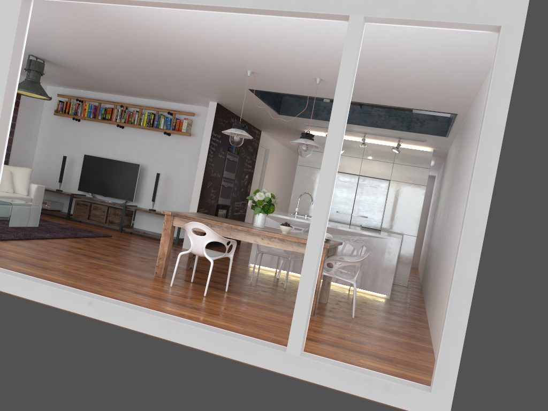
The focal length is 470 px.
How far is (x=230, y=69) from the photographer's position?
5.63 metres

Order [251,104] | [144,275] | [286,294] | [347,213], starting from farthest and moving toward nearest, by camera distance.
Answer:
1. [347,213]
2. [251,104]
3. [286,294]
4. [144,275]

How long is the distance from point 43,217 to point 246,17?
644 cm

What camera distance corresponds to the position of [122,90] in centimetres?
851

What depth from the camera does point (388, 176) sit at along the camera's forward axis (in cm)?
859

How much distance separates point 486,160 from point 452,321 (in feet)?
3.12

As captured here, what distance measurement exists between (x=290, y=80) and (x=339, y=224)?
8.35 feet

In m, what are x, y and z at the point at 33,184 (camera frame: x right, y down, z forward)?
(-4.02, -0.35, 7.92)

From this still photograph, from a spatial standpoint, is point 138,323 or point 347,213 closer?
point 138,323

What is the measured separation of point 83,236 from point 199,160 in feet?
7.19

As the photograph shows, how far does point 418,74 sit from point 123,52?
11.5ft

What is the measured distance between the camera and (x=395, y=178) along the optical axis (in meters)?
8.56

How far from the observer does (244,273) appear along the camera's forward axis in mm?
6572

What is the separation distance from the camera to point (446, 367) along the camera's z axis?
2.74 m

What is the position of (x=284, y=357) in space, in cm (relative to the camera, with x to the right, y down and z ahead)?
(7, 96, 300)

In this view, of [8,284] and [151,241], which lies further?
[151,241]

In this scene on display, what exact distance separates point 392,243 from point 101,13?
4594 mm

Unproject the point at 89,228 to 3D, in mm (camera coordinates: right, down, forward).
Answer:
(-3199, 404, 8235)

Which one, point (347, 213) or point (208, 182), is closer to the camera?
point (208, 182)

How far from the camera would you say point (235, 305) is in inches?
181

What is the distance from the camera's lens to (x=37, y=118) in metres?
9.48

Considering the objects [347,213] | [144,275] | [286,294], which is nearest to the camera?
[144,275]

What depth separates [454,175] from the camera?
5.83 metres
